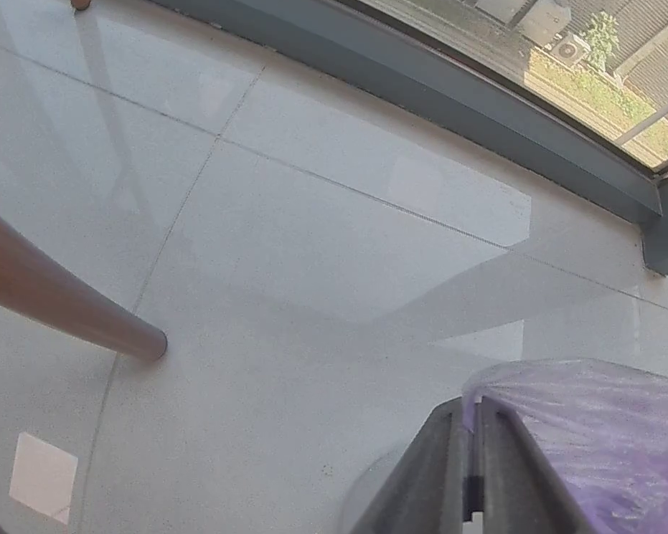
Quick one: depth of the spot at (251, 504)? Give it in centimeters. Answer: The spot at (251, 504) sits about 29.8 centimetres away.
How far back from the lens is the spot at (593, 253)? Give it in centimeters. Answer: The camera is 44.5 centimetres from the spot at (593, 253).
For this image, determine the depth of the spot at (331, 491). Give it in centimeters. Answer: I'd estimate 31.2 centimetres.
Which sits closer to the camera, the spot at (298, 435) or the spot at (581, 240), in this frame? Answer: It's the spot at (298, 435).
